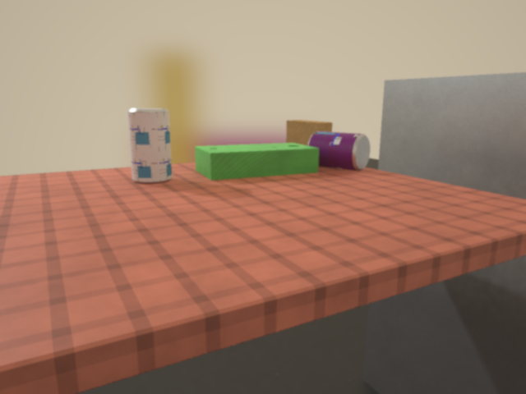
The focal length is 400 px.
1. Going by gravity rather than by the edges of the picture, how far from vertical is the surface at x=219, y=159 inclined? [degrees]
0
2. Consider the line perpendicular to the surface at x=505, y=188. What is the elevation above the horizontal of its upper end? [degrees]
0
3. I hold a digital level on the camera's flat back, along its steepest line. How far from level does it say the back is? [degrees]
77
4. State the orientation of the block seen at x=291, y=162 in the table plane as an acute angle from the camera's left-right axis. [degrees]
23
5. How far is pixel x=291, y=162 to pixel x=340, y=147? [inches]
4
